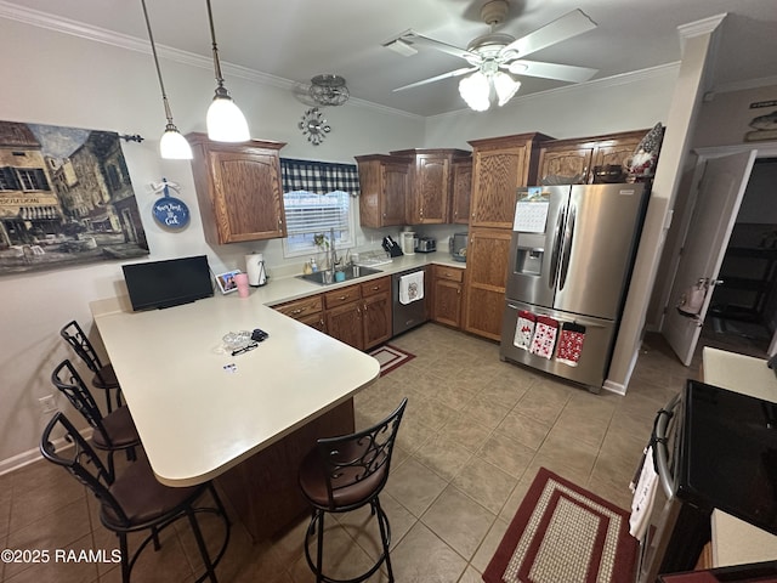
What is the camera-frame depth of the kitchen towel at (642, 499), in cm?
107.6
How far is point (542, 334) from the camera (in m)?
2.73
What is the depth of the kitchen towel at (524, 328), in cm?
285.4
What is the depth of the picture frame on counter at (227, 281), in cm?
253.9
